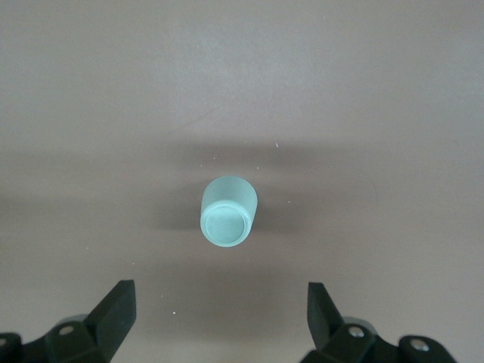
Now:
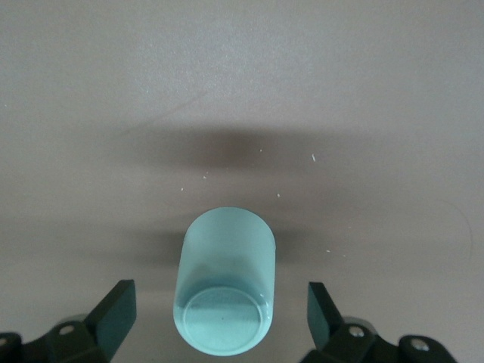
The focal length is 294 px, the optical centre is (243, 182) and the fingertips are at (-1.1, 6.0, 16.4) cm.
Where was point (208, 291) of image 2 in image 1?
[217, 207]
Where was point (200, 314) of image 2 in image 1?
[214, 222]
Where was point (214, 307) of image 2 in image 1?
[221, 218]
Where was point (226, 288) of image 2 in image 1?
[225, 205]
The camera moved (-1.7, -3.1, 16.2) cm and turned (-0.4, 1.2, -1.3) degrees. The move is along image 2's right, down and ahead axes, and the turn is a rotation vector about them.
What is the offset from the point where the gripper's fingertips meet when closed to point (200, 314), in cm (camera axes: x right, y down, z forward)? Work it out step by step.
Match in image 1: (214, 222)
Lens distortion: small
Corrected for the turn = (214, 222) rotated by (0.4, -1.2, 1.3) degrees = (207, 219)
Disparity in y = 219 - 314 = -95 px
Pixels from centre = 219 - 182 = 37 px
Depth = (focal length × move down - pixels from centre × move ahead) / disparity = (294 × (-3.1) - 37 × 16.2) / (-95) = (-911.4 - 599.4) / (-95) = -1510.8 / (-95) = 15.9 cm
Right of the camera = (x - centre x) × depth / focal length = (200 - 243) × 15.9 / 294 = -2.3 cm
Down from the camera = (y - centre y) × depth / focal length = (314 - 182) × 15.9 / 294 = 7.1 cm
From the fingertips = (right, down, depth) - fingertips = (-2.3, 7.1, 15.9) - (-1.1, 6.0, 16.4) = (-1.2, 1.1, -0.5) cm
Would the fingertips close on that exact spot? maybe
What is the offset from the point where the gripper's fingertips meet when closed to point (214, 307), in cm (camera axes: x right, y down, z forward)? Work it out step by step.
Match in image 1: (221, 218)
Lens distortion: small
Corrected for the turn = (221, 218) rotated by (0.4, -1.2, 1.3) degrees = (214, 215)
Disparity in y = 215 - 307 = -92 px
Pixels from centre = 215 - 182 = 33 px
Depth = (focal length × move down - pixels from centre × move ahead) / disparity = (294 × (-3.1) - 33 × 16.2) / (-92) = (-911.4 - 534.6) / (-92) = -1446 / (-92) = 15.7 cm
Right of the camera = (x - centre x) × depth / focal length = (214 - 243) × 15.7 / 294 = -1.5 cm
Down from the camera = (y - centre y) × depth / focal length = (307 - 182) × 15.7 / 294 = 6.7 cm
From the fingertips = (right, down, depth) - fingertips = (-1.5, 6.7, 15.7) - (-1.1, 6.0, 16.4) = (-0.4, 0.7, -0.7) cm
Would the fingertips close on that exact spot? yes
